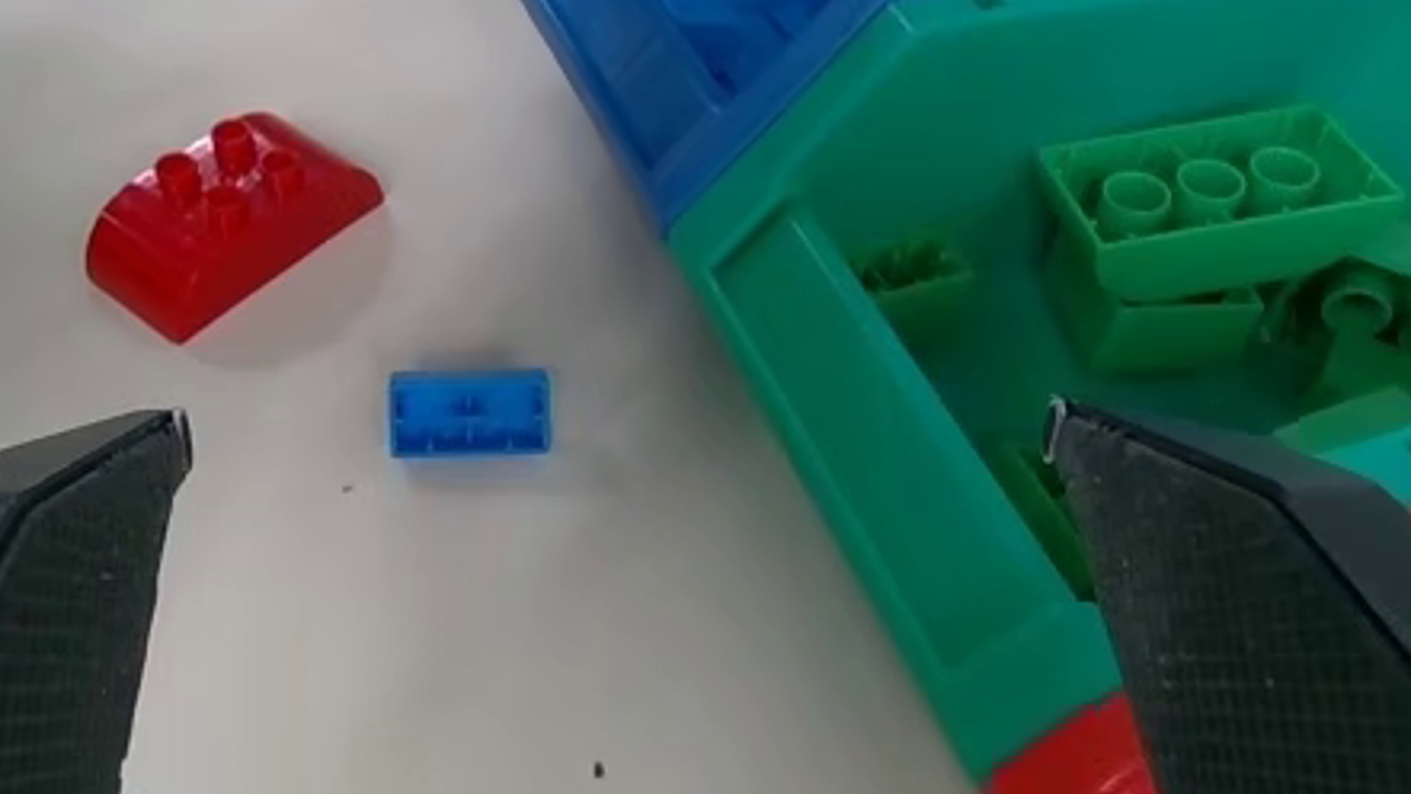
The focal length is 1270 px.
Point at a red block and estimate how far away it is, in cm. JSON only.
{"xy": [231, 209], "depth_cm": 26.4}
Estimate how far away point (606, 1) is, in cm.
29.1
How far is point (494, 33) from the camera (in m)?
0.34
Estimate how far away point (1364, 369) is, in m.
0.25
